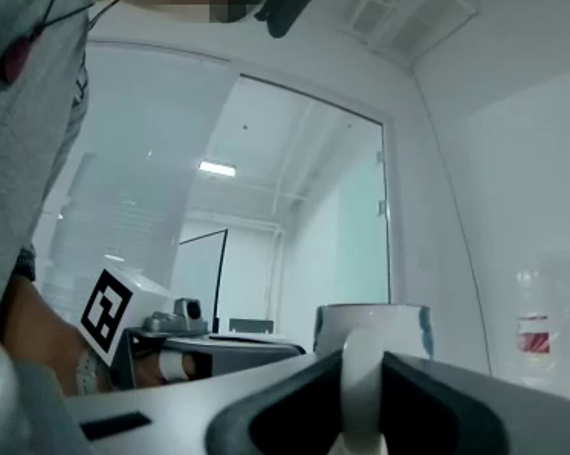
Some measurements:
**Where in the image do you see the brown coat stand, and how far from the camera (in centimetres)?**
I can't spot any brown coat stand.

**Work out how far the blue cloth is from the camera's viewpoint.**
I can't spot any blue cloth.

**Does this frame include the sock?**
no

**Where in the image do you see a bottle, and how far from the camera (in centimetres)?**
(x=532, y=338), 32.4 cm

